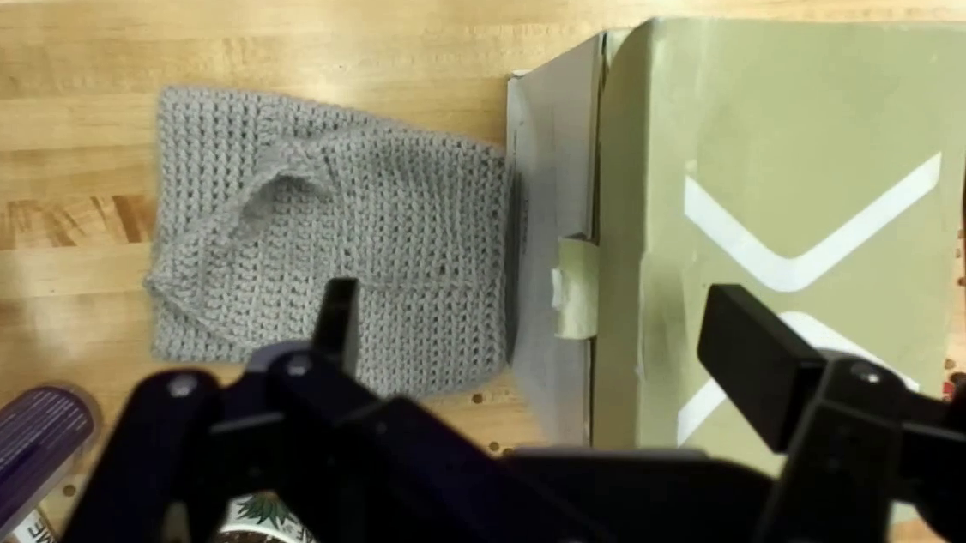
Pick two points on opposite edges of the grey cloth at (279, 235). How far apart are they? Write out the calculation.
Actual span ~ 18.1 cm
Endpoints: (156, 217), (504, 270)
Span in the image = sqrt((504 - 156)**2 + (270 - 217)**2) = 352 px
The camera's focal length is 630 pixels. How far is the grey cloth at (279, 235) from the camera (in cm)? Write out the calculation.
Distance from the camera = focal length * actual span / span in the image = 630 * 18.1 / 352 = 32.4 cm
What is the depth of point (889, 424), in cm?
9.5
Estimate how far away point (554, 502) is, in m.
0.075
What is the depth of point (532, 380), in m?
0.285
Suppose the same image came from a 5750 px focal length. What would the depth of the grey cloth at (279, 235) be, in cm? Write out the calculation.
Distance from the camera = focal length * actual span / span in the image = 5750 * 18.1 / 352 = 295.7 cm
